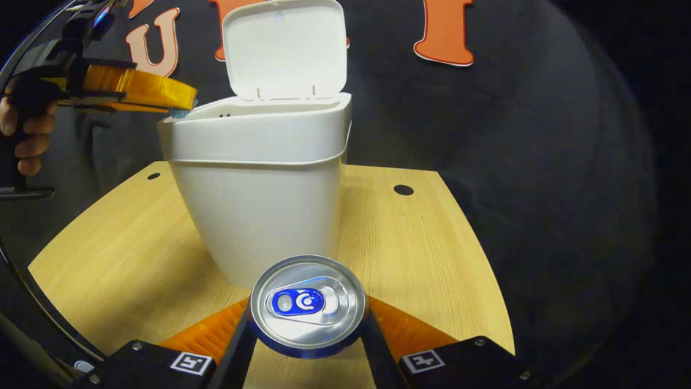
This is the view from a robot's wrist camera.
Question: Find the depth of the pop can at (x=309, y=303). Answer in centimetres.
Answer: 11.1 centimetres

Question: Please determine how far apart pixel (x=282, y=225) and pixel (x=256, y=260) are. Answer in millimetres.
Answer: 83 millimetres

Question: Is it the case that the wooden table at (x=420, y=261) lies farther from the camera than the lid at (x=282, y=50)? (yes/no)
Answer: yes

